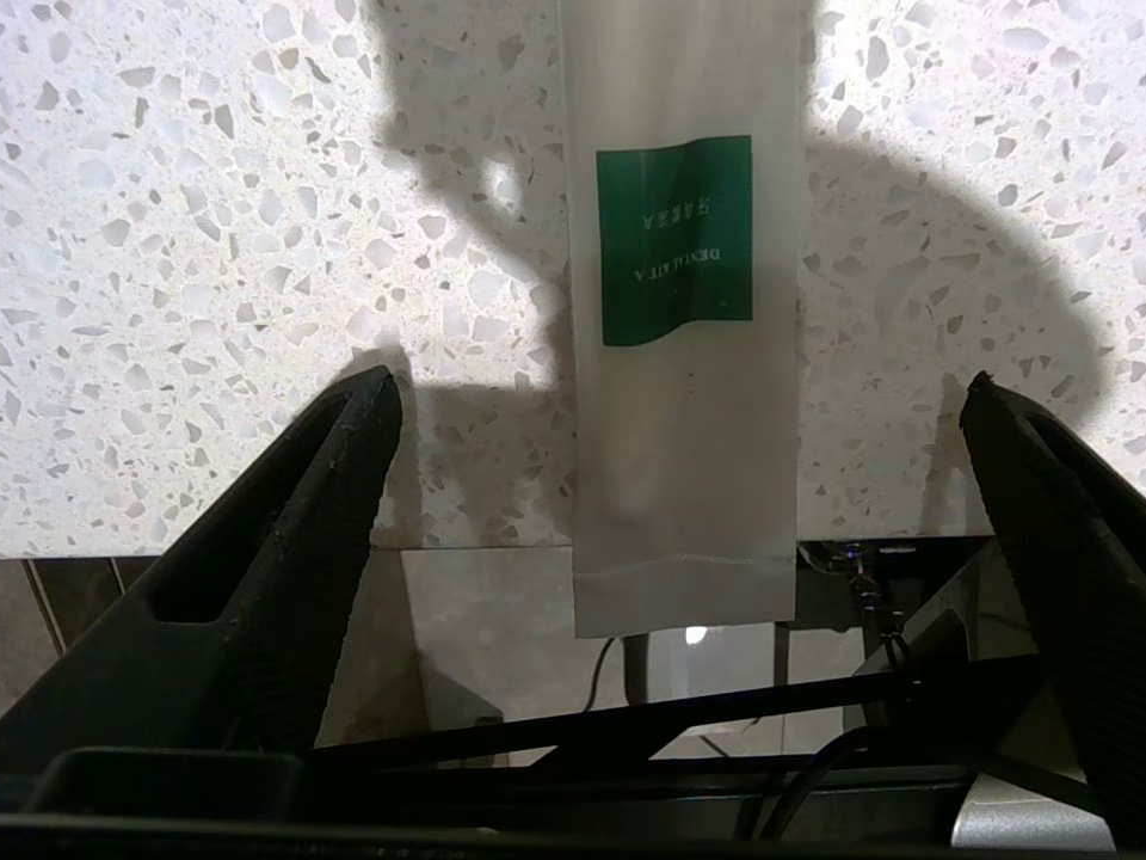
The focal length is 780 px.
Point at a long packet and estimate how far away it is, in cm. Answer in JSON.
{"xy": [678, 358], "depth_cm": 13.3}
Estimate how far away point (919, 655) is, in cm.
23.8
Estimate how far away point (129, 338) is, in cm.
13.4
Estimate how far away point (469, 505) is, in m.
0.146
